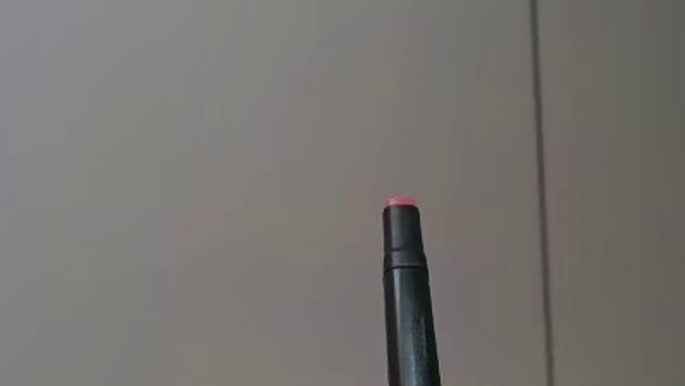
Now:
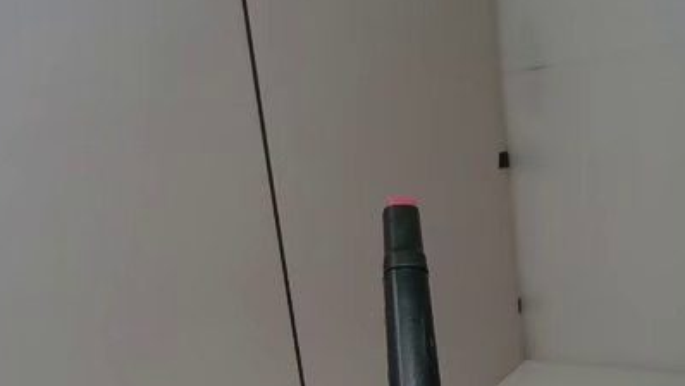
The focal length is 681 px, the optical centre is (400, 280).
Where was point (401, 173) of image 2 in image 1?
[657, 170]
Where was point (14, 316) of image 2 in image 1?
[339, 279]
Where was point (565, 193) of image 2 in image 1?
out of view
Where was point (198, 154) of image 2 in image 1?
[485, 147]
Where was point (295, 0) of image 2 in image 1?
[577, 2]
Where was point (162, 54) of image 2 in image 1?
[465, 56]
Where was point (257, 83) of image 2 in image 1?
[538, 82]
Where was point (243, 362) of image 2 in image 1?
[502, 339]
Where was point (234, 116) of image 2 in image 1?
[517, 112]
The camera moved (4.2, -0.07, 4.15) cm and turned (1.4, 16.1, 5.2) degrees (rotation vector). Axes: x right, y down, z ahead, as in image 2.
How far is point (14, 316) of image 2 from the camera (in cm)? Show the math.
In image 1: (339, 279)
Lens distortion: small
Without the rotation = (339, 279) rotated by (-1.4, -16.1, -5.2) degrees = (137, 311)
Disparity in x = 137 - 14 = 123 px
Pixels from centre = 137 - 400 = -263 px
Depth = (focal length * move right - pixels from centre * move ahead) / disparity = (681 * 4.2 - (-263) * 4.15) / 123 = (2860.2 - (-1091.45)) / 123 = 3951.65 / 123 = 32.1 cm
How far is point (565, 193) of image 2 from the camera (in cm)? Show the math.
In image 1: out of view, so can't triangulate
Estimated depth ~ 76.1 cm
